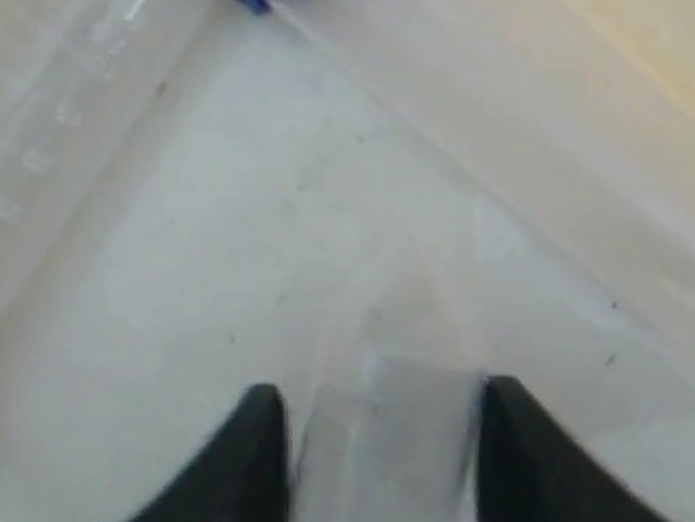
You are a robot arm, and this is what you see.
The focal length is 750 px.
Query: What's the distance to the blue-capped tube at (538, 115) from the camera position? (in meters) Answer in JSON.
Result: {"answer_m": 0.128}
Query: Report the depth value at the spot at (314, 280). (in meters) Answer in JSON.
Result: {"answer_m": 0.138}
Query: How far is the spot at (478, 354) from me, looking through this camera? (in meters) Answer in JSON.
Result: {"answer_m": 0.136}
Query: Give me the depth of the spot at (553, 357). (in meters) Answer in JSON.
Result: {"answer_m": 0.135}
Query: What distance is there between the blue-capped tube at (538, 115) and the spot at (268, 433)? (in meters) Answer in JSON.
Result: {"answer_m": 0.069}
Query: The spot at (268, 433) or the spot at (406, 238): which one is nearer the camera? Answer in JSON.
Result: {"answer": "spot at (268, 433)"}
